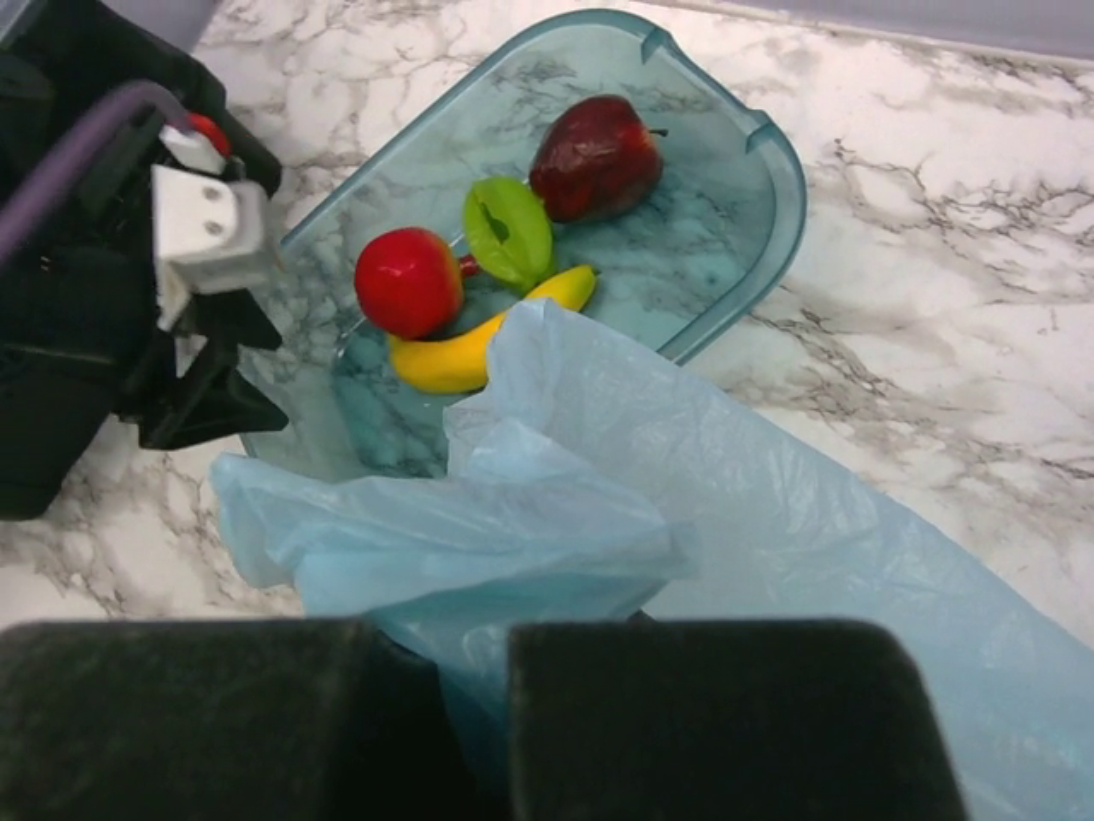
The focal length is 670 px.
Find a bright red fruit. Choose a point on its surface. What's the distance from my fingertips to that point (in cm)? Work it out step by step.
Where the fingertips would meet: pixel (524, 503), depth: about 14.9 cm
Bright red fruit: pixel (407, 281), depth: about 43.3 cm
Forward = object depth - fingertip depth = 43.3 - 14.9 = 28.4 cm
Right of the fingertips: about -8.7 cm
Down from the fingertips: about -10.5 cm
Total distance = sqrt(forward^2 + right^2 + down^2) = sqrt(28.4^2 + (-8.7)^2 + (-10.5)^2) = 31.5 cm
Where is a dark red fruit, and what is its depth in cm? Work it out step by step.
Location: (599, 163)
Edges: (547, 212), (640, 119)
Size in the image = sqrt((640 - 547)^2 + (212 - 119)^2) = 132 px
True size: about 8.1 cm
Depth = focal length * true size / size in the image = 670 * 8.1 / 132 = 41.1 cm
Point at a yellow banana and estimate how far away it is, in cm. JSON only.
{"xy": [450, 366], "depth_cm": 44.3}
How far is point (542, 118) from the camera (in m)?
0.517
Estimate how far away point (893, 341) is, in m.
0.392
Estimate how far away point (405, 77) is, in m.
0.577
